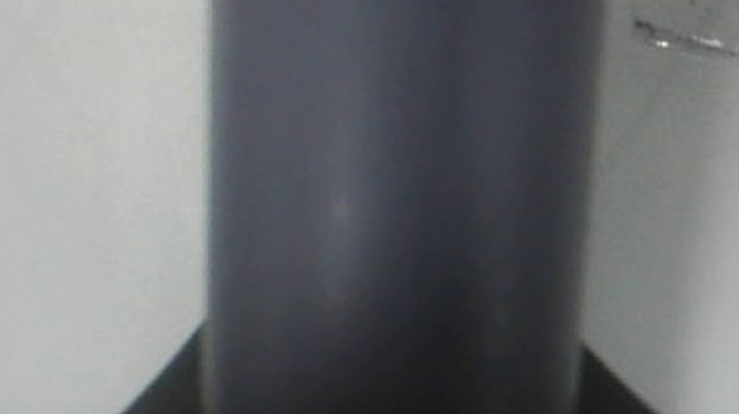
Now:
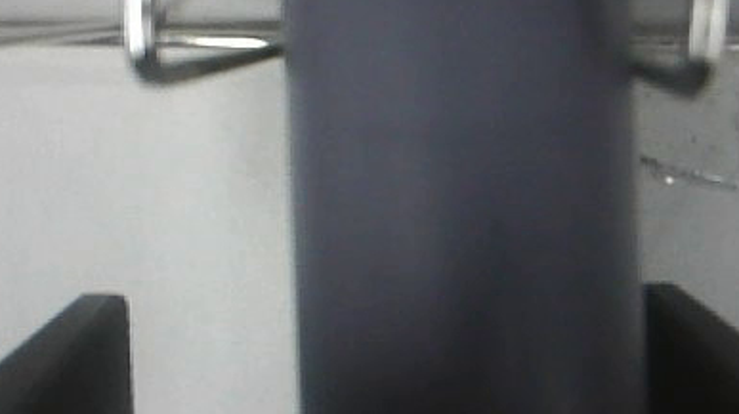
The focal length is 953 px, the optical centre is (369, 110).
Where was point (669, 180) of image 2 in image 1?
[663, 44]
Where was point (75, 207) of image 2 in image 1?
[33, 65]
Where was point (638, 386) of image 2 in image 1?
on the gripper
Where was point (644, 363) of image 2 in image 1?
on the gripper
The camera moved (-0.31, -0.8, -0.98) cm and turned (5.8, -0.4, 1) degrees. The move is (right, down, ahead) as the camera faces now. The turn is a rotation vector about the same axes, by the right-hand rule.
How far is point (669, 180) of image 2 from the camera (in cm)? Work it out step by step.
Match in image 1: (663, 44)
Lens distortion: small
Without the rotation = (663, 44) rotated by (-5.8, 0.4, -1) degrees = (669, 135)
Disparity in y = 135 - 180 = -45 px
Pixels from centre = 135 - 110 = 25 px
Depth = (focal length * move down - pixels from centre * move ahead) / disparity = (953 * (-0.8) - 25 * (-0.98)) / (-45) = (-762.4 - (-24.5)) / (-45) = -737.9 / (-45) = 16.4 cm
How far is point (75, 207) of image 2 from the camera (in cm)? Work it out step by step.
Match in image 1: (33, 65)
Lens distortion: small
Without the rotation = (33, 65) rotated by (-5.8, 0.4, -1) degrees = (40, 167)
Disparity in y = 167 - 207 = -40 px
Pixels from centre = 167 - 110 = 57 px
Depth = (focal length * move down - pixels from centre * move ahead) / disparity = (953 * (-0.8) - 57 * (-0.98)) / (-40) = (-762.4 - (-55.86)) / (-40) = -706.54 / (-40) = 17.7 cm
